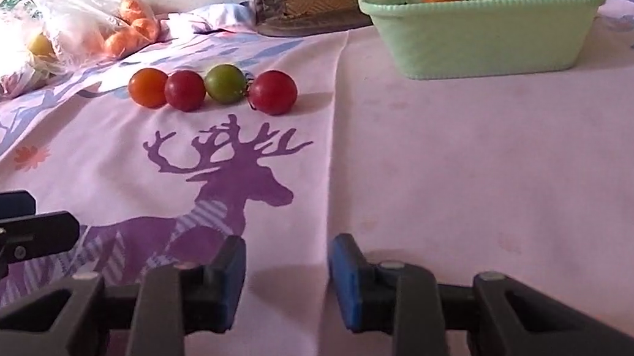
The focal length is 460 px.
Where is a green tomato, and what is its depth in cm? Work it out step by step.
Location: (223, 81)
Edges: (207, 90), (246, 77)
Size in pixels = √((246 - 207)² + (90 - 77)²) = 41 px
Physical size ≈ 2.7 cm
Depth = focal length · physical size / size in pixels = 460 · 2.7 / 41 = 30.3 cm
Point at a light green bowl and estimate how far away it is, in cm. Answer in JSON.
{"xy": [536, 18], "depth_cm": 23.5}
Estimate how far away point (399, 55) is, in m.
0.279
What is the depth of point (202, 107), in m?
0.310
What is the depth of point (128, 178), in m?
0.242
